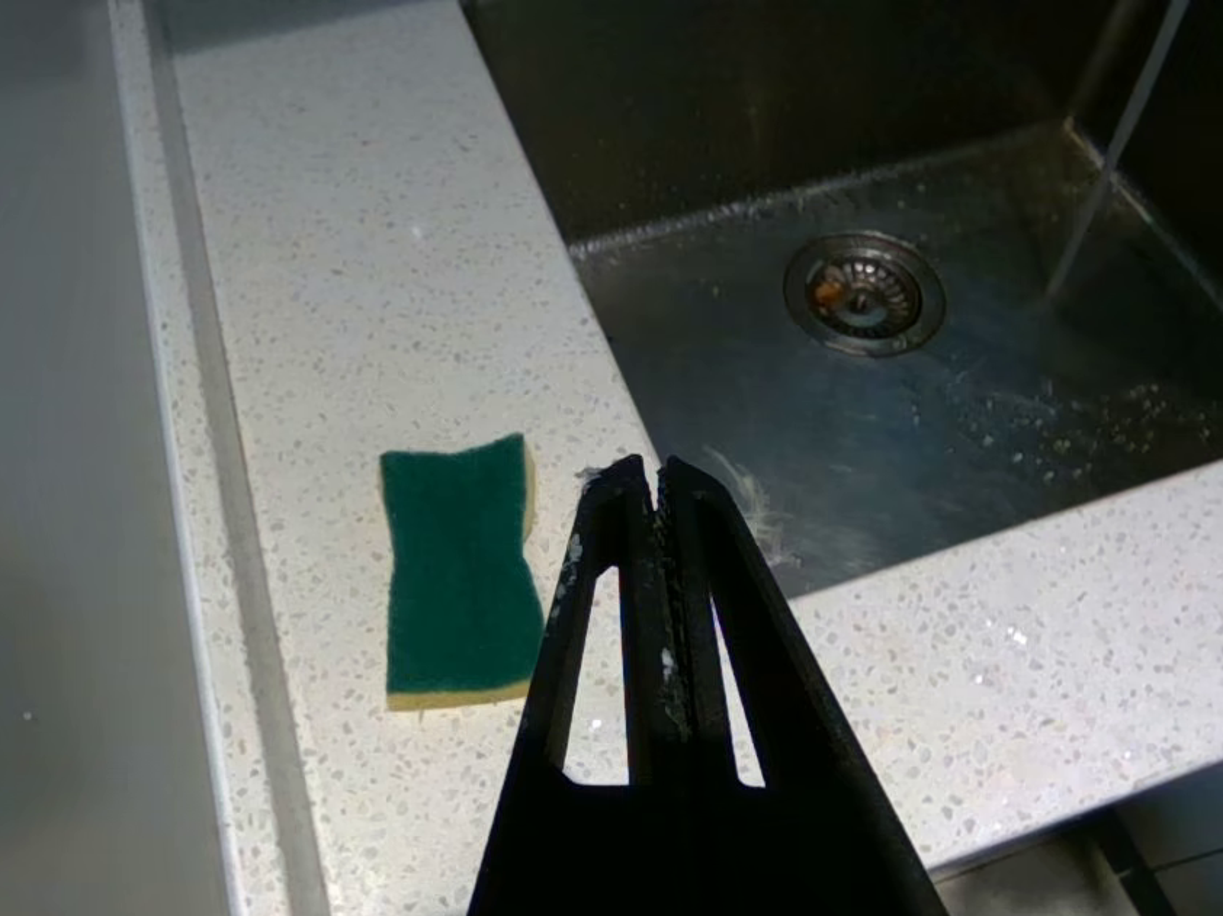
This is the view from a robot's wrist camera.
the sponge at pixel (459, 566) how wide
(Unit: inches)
around 2.0 in

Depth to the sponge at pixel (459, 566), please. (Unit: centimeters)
around 34.0 cm

